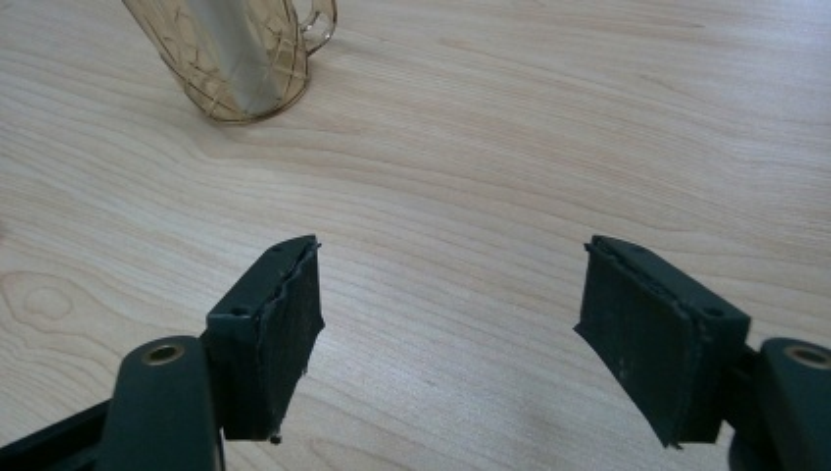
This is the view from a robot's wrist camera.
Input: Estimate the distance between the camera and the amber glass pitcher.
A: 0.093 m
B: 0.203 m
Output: B
